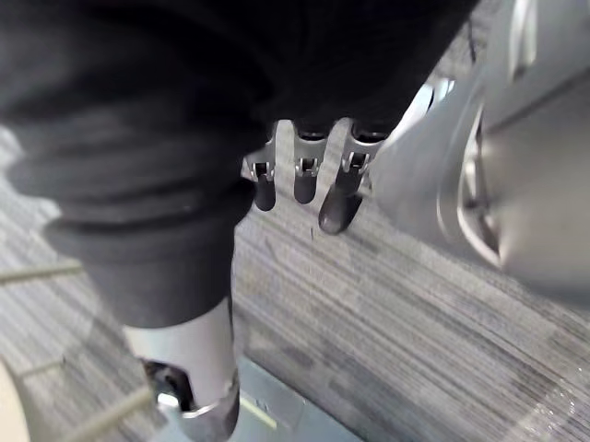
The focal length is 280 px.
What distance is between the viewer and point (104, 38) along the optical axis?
0.036 metres

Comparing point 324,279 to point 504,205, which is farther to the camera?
point 324,279

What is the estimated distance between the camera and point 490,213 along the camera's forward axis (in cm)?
11.9

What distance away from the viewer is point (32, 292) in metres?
0.829

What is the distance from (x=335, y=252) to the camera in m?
0.574

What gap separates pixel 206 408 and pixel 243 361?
593 millimetres

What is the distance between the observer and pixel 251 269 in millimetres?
626

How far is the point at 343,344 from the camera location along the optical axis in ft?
1.878

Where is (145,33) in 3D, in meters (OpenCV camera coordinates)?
(-0.019, -0.027, 0.037)

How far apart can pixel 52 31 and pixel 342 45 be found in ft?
0.181

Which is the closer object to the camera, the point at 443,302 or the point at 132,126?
the point at 132,126

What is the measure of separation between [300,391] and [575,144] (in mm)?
642

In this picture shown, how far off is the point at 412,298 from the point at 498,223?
46.6 centimetres

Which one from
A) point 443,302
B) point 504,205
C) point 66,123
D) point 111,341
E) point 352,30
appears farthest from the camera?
point 111,341

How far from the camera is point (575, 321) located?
465mm

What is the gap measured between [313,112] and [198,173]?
5.9 centimetres

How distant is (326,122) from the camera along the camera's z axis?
11.8 cm

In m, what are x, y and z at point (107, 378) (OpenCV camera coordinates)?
(-0.497, 0.408, 0.761)

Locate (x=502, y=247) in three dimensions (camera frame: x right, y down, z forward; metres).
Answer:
(0.091, 0.007, 0.117)

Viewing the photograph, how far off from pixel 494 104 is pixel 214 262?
117mm

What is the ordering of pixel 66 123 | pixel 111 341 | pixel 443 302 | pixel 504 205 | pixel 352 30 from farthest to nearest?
pixel 111 341
pixel 443 302
pixel 504 205
pixel 352 30
pixel 66 123

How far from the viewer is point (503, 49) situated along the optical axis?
99 millimetres

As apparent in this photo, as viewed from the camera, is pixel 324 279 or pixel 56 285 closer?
pixel 324 279
